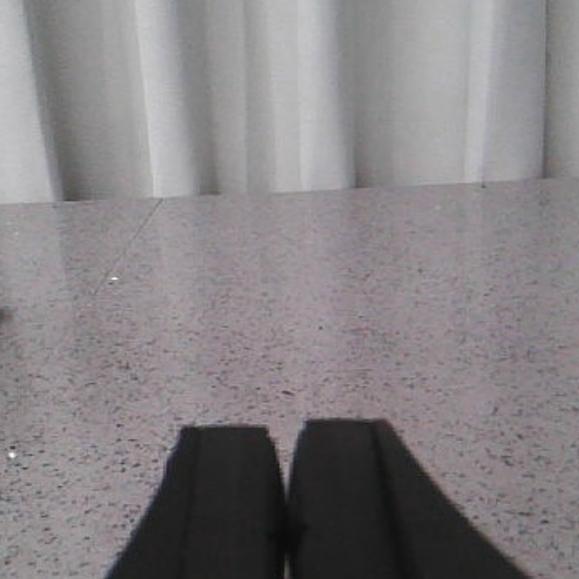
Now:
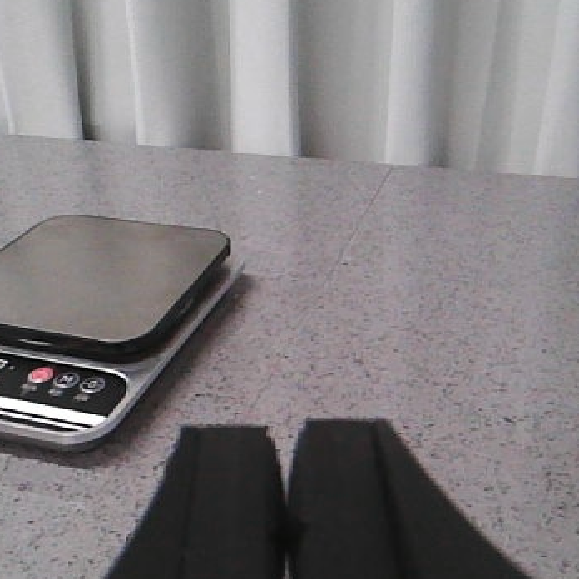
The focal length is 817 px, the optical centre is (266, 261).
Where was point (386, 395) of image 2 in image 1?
[156, 392]
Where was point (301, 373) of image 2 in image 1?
[58, 388]
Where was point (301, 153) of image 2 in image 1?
[65, 198]
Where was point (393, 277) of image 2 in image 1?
[162, 288]
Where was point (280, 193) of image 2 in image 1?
[39, 233]
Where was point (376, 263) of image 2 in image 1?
[145, 279]
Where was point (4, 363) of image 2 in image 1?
out of view
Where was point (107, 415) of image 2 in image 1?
out of view
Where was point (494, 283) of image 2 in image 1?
[267, 280]
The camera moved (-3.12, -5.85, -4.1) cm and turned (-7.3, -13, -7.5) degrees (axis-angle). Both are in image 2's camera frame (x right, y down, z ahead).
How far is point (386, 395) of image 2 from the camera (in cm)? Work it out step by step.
Match in image 1: (156, 392)
Lens distortion: small
With the camera's turn undone = (156, 392) rotated by (7.3, 13, 7.5) degrees = (333, 283)
Disparity in y = 283 - 395 = -112 px
Pixels from centre = 283 - 261 = 22 px
Depth = (focal length × move down - pixels from centre × move ahead) / disparity = (817 × (-5.85) - 22 × (-4.1)) / (-112) = (-4779.45 - (-90.2)) / (-112) = -4689.25 / (-112) = 41.9 cm
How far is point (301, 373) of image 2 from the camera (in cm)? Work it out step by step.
Match in image 1: (58, 388)
Lens distortion: small
With the camera's turn undone = (58, 388) rotated by (7.3, 13, 7.5) degrees = (241, 265)
Disparity in y = 265 - 373 = -108 px
Pixels from centre = 265 - 261 = 4 px
Depth = (focal length × move down - pixels from centre × move ahead) / disparity = (817 × (-5.85) - 4 × (-4.1)) / (-108) = (-4779.45 - (-16.4)) / (-108) = -4763.05 / (-108) = 44.1 cm
